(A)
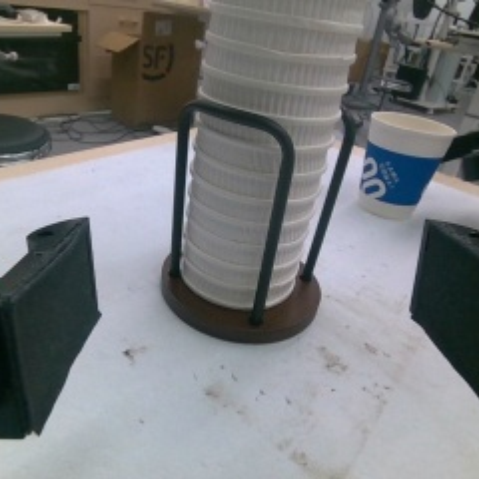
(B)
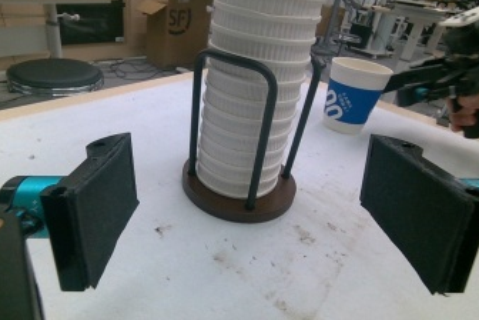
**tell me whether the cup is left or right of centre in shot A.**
right

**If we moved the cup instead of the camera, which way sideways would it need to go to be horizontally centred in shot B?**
left

